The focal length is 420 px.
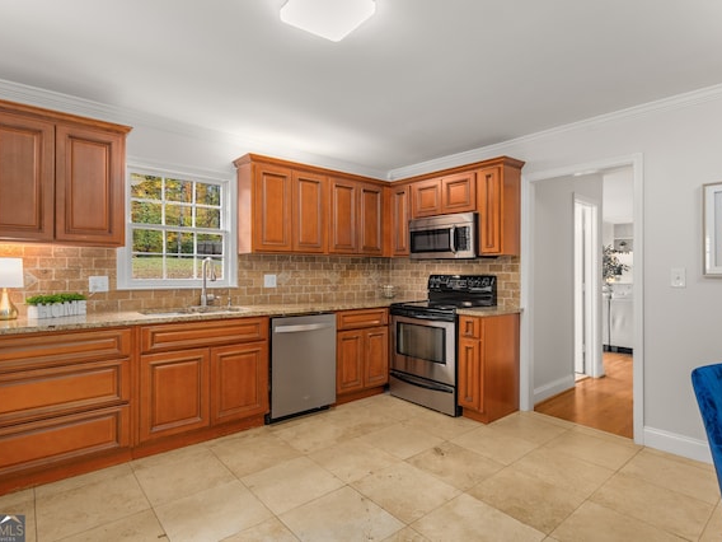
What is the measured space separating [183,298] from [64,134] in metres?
1.48

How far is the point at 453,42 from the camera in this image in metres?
2.27

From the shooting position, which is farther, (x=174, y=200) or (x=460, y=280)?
(x=460, y=280)

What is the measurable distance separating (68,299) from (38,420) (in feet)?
2.56

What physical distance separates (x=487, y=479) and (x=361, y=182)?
305cm

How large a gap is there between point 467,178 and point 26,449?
385cm

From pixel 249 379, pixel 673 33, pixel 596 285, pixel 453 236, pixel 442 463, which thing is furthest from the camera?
pixel 596 285

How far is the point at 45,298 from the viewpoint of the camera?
8.56 ft

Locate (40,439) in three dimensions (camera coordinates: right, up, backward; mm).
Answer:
(-1872, -982, -2382)

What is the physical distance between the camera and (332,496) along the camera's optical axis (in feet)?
7.69

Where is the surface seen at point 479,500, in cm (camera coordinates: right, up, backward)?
(66, -128, -233)

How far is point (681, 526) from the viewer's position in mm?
2127

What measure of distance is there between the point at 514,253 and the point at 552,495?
2070 mm

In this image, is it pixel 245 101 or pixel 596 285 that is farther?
pixel 596 285

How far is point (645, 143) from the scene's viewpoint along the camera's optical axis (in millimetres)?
3128

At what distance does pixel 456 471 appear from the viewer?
2.66 metres

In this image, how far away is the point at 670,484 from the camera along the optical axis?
254 cm

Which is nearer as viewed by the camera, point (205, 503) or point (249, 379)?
point (205, 503)

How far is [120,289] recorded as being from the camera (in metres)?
3.21

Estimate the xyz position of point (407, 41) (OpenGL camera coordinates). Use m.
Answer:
(0.25, 1.24, -2.26)

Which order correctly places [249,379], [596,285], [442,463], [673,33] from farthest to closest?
1. [596,285]
2. [249,379]
3. [442,463]
4. [673,33]

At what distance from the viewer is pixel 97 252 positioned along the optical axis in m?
3.09

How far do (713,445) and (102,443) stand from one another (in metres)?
3.06
